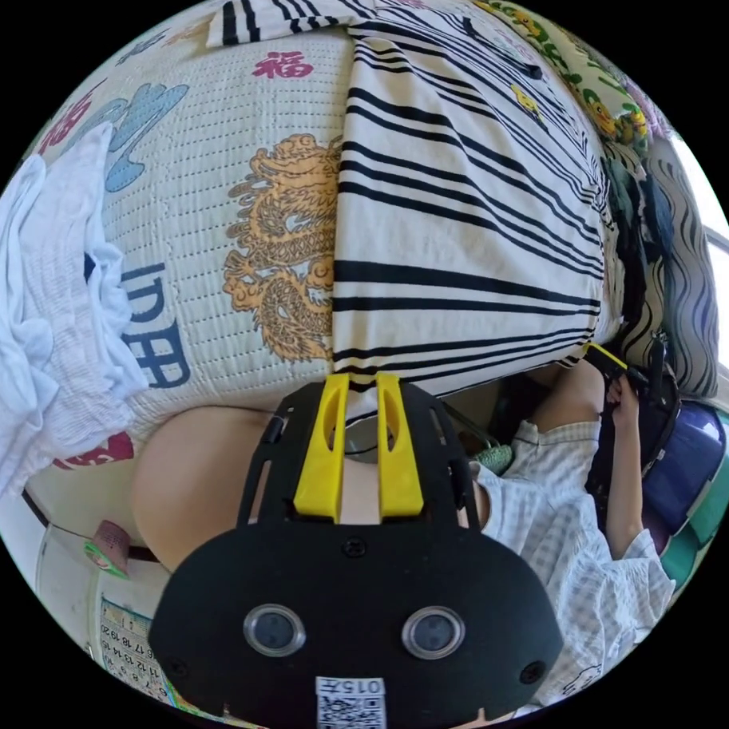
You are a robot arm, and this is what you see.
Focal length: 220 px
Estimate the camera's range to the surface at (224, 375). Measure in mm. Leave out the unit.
165
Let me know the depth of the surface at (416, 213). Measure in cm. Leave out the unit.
16.7
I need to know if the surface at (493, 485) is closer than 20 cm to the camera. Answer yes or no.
No
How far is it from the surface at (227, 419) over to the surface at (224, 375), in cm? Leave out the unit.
4.4
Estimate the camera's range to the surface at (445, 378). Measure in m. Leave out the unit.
0.255
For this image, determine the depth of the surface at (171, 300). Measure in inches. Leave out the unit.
5.0
